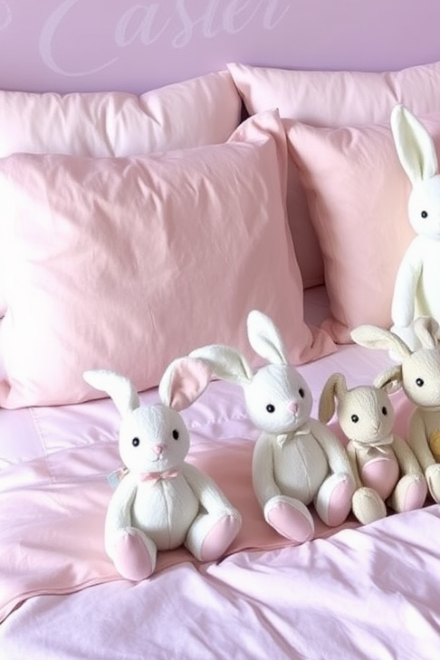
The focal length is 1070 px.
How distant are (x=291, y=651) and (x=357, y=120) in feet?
3.86

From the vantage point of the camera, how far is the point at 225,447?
1.65 meters

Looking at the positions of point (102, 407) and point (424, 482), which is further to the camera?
point (102, 407)

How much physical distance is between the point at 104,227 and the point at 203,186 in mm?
193

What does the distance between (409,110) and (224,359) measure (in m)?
0.83

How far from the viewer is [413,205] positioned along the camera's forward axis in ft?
6.27

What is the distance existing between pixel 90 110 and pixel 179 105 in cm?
17

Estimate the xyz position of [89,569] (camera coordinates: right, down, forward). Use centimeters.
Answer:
(-16, 30, 143)

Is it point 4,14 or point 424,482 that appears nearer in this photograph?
point 424,482

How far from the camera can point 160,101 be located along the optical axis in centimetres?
203

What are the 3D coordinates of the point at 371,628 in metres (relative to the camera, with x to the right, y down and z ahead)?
(0.18, 0.35, 1.31)

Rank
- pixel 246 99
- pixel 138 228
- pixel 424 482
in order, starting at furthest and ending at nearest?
pixel 246 99 > pixel 138 228 > pixel 424 482

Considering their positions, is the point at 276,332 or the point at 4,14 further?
the point at 4,14

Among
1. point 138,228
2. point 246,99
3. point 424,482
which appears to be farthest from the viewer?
point 246,99

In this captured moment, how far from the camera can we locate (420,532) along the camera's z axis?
144 cm

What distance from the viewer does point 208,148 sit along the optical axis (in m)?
1.94

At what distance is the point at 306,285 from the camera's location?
7.24 feet

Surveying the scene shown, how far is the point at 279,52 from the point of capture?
2.17 m

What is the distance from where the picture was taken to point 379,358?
1944mm

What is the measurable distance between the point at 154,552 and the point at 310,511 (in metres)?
0.23

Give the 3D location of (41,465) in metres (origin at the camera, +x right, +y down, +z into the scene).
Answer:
(-0.26, 0.20, 1.65)

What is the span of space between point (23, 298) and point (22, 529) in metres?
0.44

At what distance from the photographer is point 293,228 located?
2.17m
